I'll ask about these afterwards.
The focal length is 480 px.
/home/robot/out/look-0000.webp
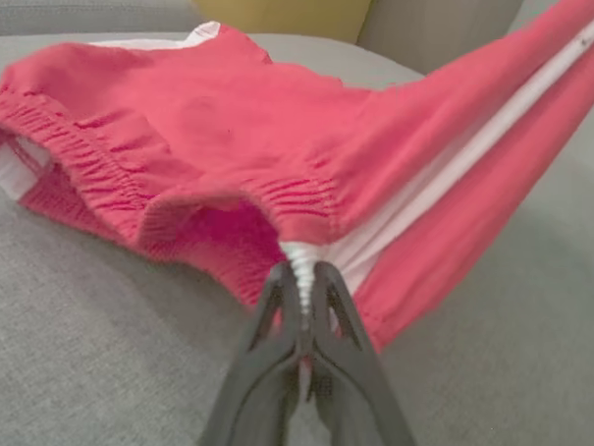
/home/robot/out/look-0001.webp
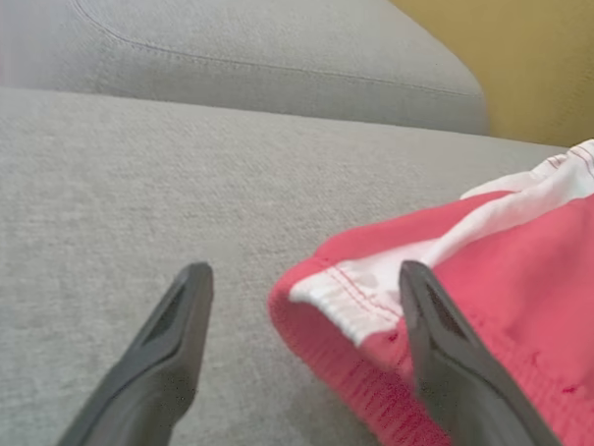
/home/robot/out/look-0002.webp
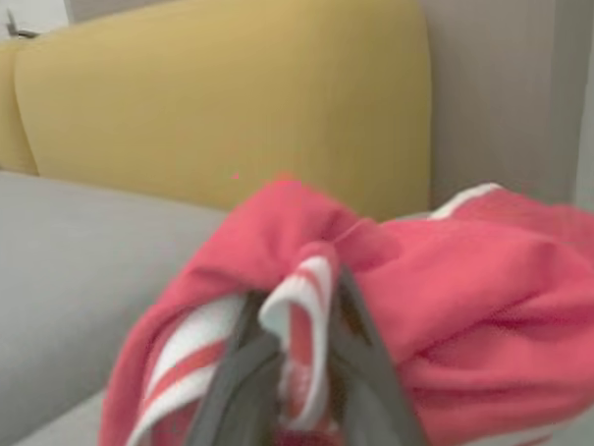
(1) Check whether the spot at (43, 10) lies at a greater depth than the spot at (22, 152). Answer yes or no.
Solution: yes
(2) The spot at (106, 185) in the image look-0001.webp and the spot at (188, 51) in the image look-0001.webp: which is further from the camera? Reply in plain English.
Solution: The spot at (188, 51) in the image look-0001.webp.
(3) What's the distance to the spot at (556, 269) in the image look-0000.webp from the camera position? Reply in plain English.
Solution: Roughly 321 mm.
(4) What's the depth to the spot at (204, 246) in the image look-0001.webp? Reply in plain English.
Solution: 171 mm from the camera.
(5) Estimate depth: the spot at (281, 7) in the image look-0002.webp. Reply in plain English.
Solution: 675 mm, roughly.
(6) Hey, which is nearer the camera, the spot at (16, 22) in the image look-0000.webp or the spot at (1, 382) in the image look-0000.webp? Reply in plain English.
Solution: The spot at (1, 382) in the image look-0000.webp is closer to the camera.
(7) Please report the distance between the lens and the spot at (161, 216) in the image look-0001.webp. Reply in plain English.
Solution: I'd estimate 178 mm.
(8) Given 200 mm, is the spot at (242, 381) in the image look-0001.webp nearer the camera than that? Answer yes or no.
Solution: yes
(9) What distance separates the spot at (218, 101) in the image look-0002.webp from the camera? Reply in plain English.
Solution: I'd say 773 mm.
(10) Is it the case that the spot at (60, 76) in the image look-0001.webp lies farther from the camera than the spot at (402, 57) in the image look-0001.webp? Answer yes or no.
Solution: no
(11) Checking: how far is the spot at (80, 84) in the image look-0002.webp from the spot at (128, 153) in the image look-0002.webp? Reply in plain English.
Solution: ~218 mm
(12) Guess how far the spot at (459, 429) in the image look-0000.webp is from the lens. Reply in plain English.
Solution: Looks like 196 mm.
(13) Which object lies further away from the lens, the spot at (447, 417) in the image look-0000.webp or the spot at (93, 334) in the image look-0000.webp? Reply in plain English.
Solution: The spot at (447, 417) in the image look-0000.webp is further away.
